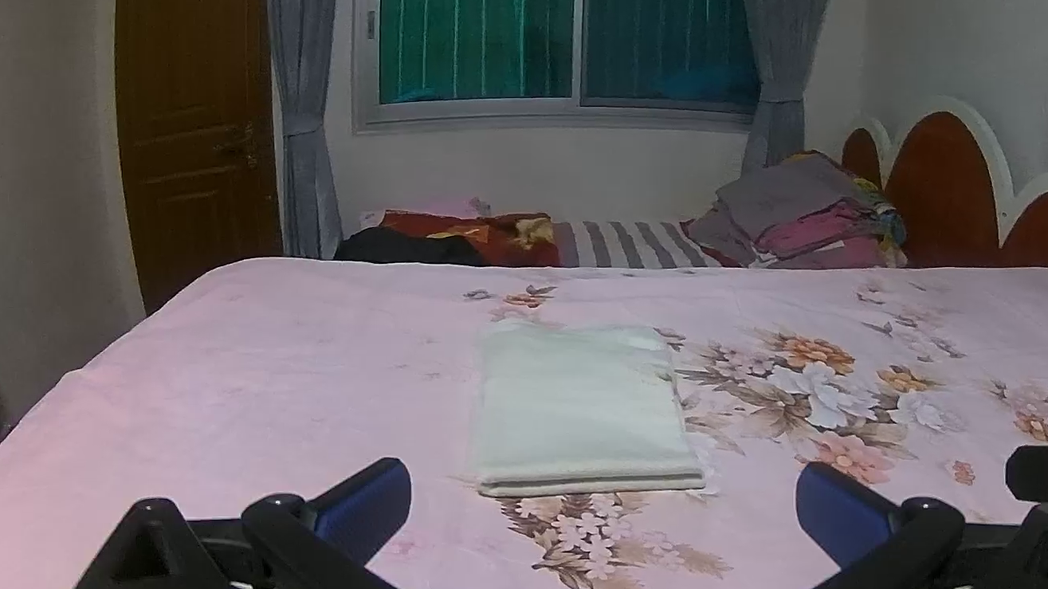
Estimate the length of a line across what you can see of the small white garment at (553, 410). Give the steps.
Physical size ≈ 17.8 cm
Endpoints: (477, 410), (681, 410)
Size in pixels = 681 − 477 = 204 px
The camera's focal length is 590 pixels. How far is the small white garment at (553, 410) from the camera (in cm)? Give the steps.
Distance = focal length × physical size ÷ size in pixels = 590 × 17.8 ÷ 204 = 51.5 cm
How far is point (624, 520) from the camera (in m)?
0.41
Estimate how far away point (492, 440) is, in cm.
47.3
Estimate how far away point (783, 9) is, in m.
1.99
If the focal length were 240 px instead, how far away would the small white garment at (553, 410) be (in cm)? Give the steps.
Distance = focal length × physical size ÷ size in pixels = 240 × 17.8 ÷ 204 = 20.9 cm
